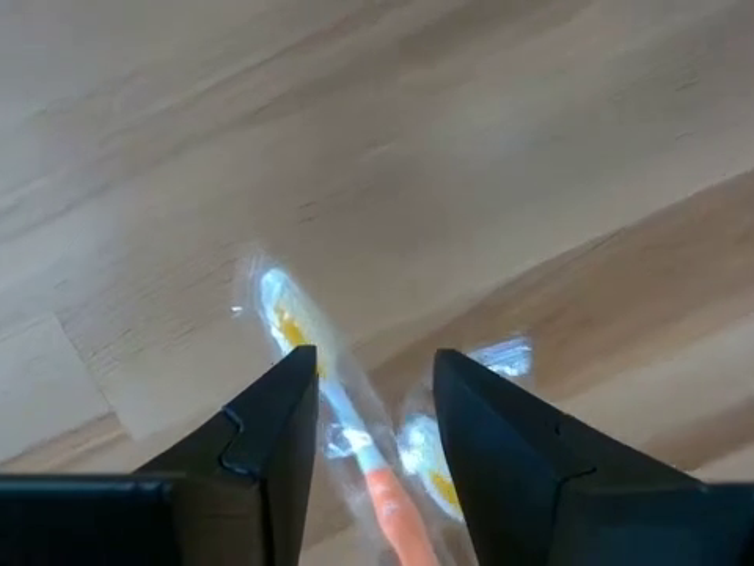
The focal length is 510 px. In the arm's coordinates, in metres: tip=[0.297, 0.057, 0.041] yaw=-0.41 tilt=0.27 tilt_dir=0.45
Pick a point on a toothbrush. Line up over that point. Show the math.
Toothbrush: pixel (294, 321)
Spot straight below the gripper: (341, 338)
Gap right in the image ≈ -0.013 m
Gap up in the image ≈ 0.005 m
Image right, in the arm's axes = (cos(yaw), sin(yaw)) = (cos(-0.41), sin(-0.41)) = (0.917, -0.399)
Image up, in the arm's axes = (-sin(yaw), cos(yaw)) = (0.399, 0.917)
Move = gap right × image right + gap up × image up = -0.013 × (0.917, -0.399) + 0.005 × (0.399, 0.917) = (-0.010, 0.010) m
New position = tip + move = (0.297, 0.057) + (-0.010, 0.010) = (0.287, 0.067) m
Length of the move = √((-0.010)² + 0.010²) = 0.014 m
Already lined up (within 0.02 m)? 0.014 < 0.02, so yes
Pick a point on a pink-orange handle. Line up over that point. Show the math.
Pink-orange handle: pixel (402, 525)
Spot straight below the gripper: (341, 338)
Gap right in the image ≈ 0.020 m
Gap up in the image ≈ -0.061 m
Image right, in the arm's axes = (cos(yaw), sin(yaw)) = (cos(-0.41), sin(-0.41)) = (0.917, -0.399)
Image up, in the arm's axes = (-sin(yaw), cos(yaw)) = (0.399, 0.917)
Move = gap right × image right + gap up × image up = 0.020 × (0.917, -0.399) + (-0.061) × (0.399, 0.917) = (-0.006, -0.064) m
New position = tip + move = (0.297, 0.057) + (-0.006, -0.064) = (0.291, -0.007) m
Length of the move = √((-0.006)² + (-0.064)²) = 0.064 m
Already lined up (within 0.02 m)? 0.064 ≥ 0.02, so no
